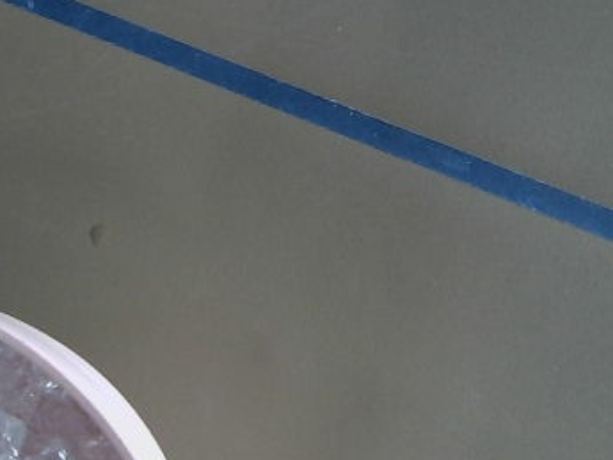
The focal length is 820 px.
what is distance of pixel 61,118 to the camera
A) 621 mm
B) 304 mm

B

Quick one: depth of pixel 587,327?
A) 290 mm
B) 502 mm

A

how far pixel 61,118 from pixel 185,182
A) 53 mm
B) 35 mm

A

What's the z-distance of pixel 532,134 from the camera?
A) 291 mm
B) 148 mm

A

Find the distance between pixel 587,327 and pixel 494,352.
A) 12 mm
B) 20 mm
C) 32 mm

C

